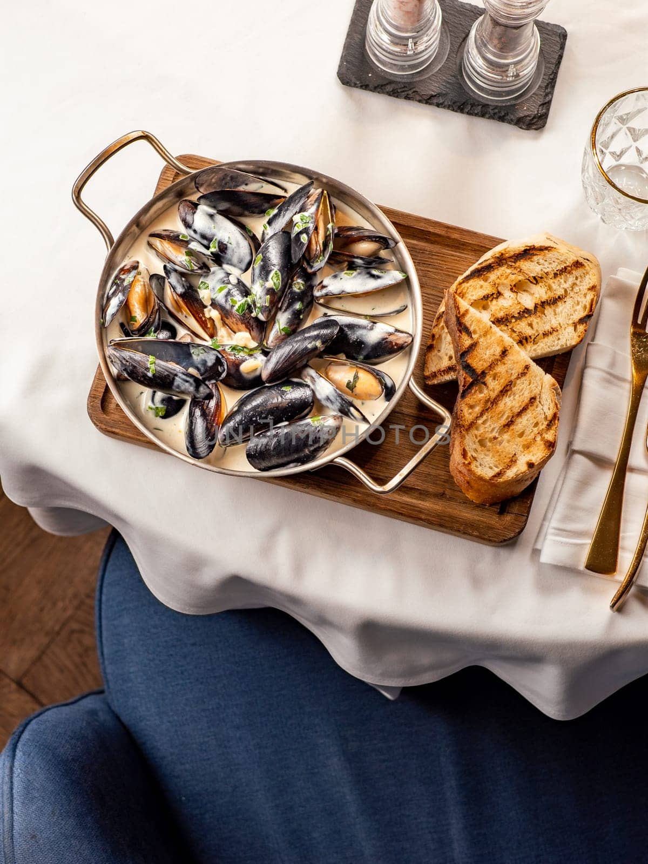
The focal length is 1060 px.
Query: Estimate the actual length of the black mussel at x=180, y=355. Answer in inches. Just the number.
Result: 2.8
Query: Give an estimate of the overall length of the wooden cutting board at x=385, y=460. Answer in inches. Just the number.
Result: 12.4
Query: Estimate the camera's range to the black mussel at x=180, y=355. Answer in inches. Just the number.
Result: 25.2
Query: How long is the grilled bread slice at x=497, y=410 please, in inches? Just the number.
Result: 5.3
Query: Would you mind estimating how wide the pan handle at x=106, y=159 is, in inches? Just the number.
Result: 2.6
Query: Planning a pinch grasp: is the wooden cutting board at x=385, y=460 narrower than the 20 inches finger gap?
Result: yes
